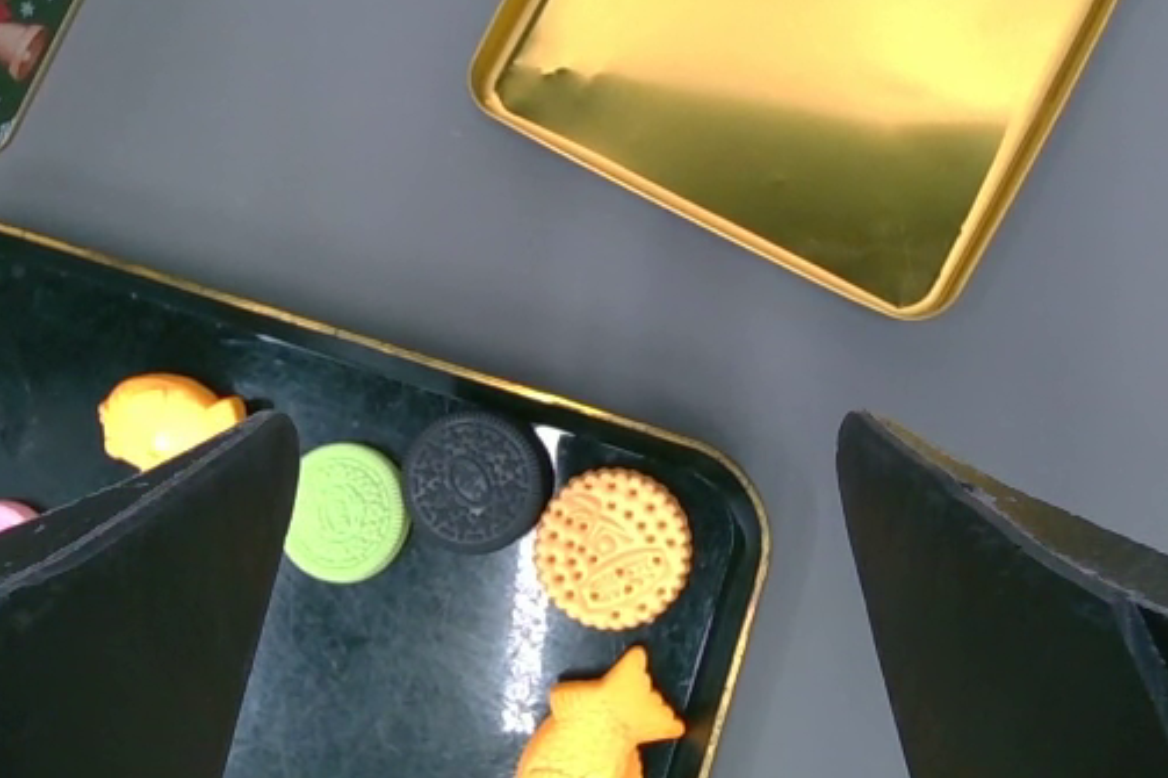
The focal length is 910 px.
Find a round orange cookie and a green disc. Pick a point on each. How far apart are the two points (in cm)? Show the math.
Round orange cookie: pixel (616, 532), depth ≈ 27.6 cm
Green disc: pixel (347, 532), depth ≈ 29.0 cm
Gap in the image plane ≈ 8.5 cm
Depth gap = 29.0 - 27.6 = 1.4 cm
Straight-line distance = sqrt(gap in the image plane^2 + depth gap^2) = sqrt(8.5^2 + 1.4^2) = 8.6 cm
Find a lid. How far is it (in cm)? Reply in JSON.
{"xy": [806, 5], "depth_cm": 30.2}
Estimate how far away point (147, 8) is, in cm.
33.8
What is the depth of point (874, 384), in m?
0.29
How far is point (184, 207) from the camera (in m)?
0.33
